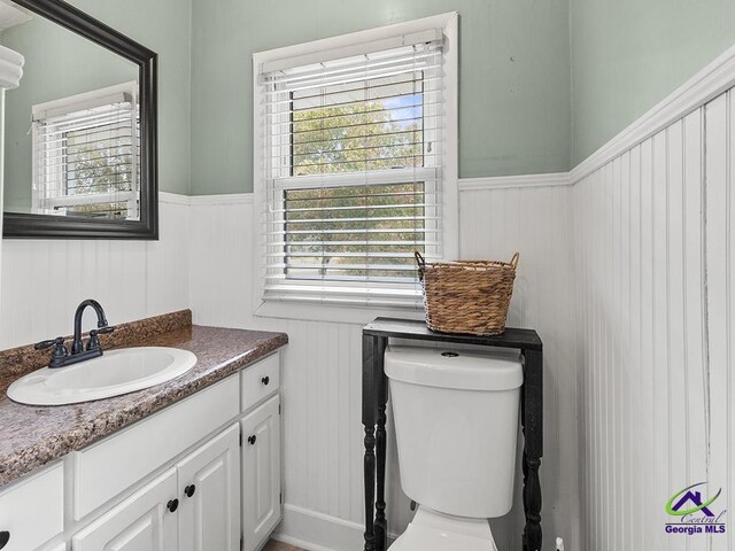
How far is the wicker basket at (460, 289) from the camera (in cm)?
121.2
